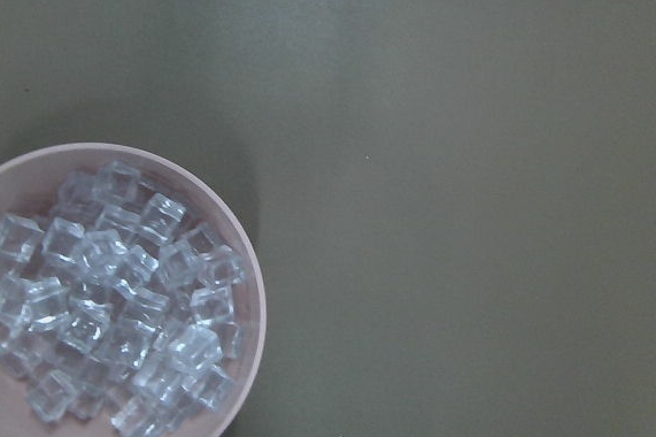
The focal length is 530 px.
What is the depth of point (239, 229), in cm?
30.6
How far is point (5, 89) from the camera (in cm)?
39.0
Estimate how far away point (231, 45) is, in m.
0.40
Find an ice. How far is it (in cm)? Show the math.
Position in the image: (16, 236)
Edges: (5, 255), (26, 219)
Apparent size = √((26 - 5)² + (255 - 219)²) = 42 px
Physical size ≈ 2.6 cm
Distance from the camera = focal length · physical size / apparent size = 530 · 2.6 / 42 = 32.8 cm
